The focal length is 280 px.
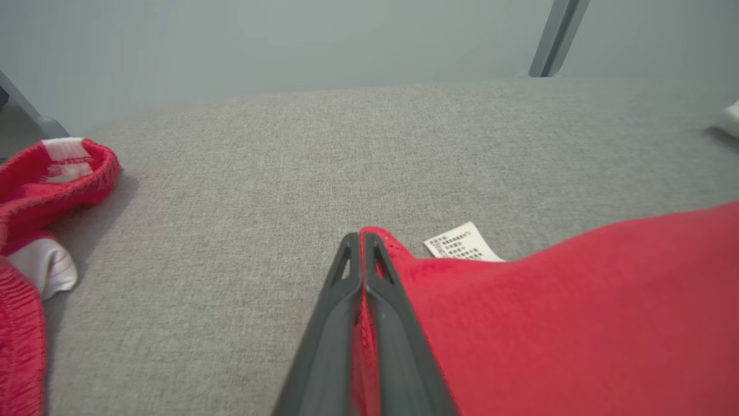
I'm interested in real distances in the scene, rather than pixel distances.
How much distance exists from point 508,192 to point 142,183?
8.82 inches

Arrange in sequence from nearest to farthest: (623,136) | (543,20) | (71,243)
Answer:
(71,243) < (623,136) < (543,20)

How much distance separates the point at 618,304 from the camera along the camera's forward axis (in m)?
0.110

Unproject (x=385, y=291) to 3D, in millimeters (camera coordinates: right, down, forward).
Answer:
(4, 18, 77)

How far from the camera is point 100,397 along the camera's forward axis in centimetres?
10.1

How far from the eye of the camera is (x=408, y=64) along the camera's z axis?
0.496 m

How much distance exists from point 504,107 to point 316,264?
188 millimetres

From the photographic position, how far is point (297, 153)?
188 millimetres

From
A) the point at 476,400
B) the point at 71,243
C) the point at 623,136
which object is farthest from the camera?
the point at 623,136

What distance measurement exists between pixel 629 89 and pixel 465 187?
20.9cm

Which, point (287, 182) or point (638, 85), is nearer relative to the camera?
point (287, 182)

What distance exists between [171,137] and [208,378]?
19.4 centimetres

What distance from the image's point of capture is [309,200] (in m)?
0.157

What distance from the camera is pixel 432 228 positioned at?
14.0 cm

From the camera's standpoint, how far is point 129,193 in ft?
0.571

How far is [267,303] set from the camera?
120mm

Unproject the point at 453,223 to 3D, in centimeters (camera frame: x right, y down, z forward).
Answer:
(4.2, 0.0, 14.1)

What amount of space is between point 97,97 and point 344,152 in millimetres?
620

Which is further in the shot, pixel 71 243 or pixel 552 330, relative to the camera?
pixel 71 243

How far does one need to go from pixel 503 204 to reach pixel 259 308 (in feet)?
0.420

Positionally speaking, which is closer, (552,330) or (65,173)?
(552,330)

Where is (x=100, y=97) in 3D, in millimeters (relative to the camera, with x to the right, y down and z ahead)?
(-506, -238, 507)

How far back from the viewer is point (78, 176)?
0.553 ft
